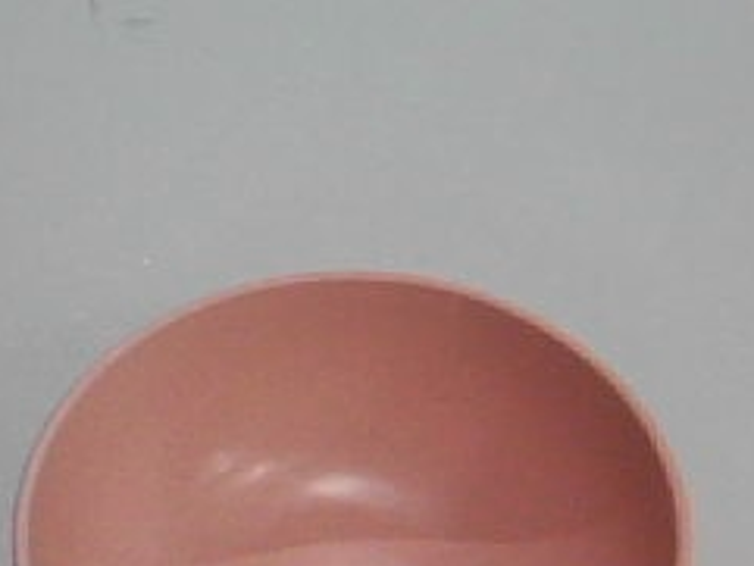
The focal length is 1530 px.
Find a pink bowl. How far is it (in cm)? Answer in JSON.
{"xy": [323, 448], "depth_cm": 39.5}
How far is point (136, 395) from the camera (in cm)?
37.6
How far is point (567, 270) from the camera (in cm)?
45.4
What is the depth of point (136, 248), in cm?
46.4
